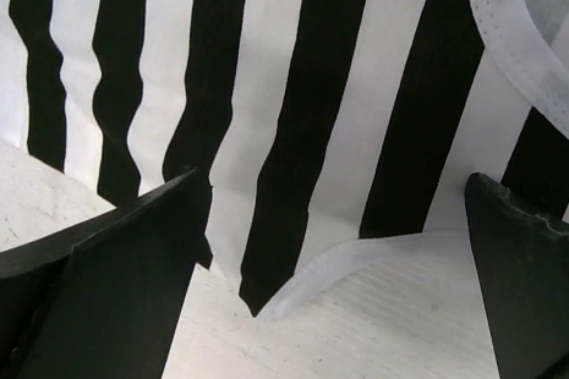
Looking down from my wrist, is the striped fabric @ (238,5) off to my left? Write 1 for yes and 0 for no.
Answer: 1
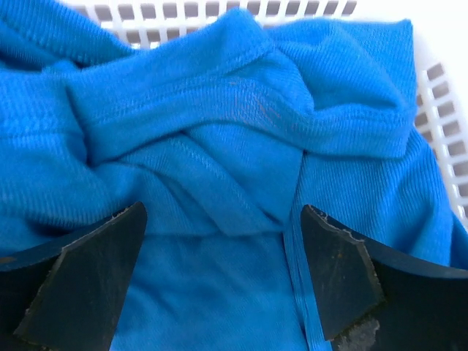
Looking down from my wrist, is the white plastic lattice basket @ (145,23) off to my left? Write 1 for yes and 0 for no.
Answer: 1
